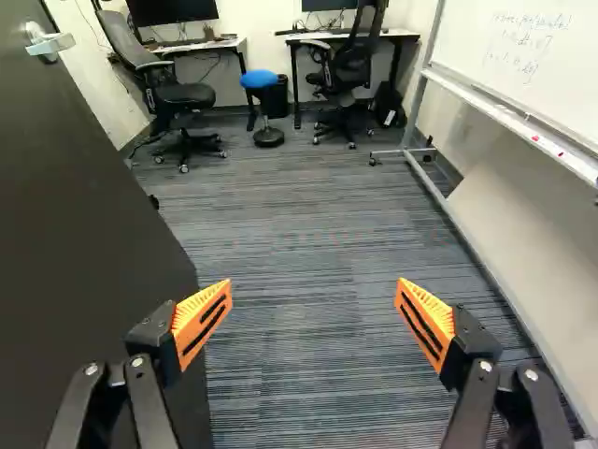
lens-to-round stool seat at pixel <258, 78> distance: 1.84 m
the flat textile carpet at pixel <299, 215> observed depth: 1.53 m
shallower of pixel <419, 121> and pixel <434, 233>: Pixel <434, 233>
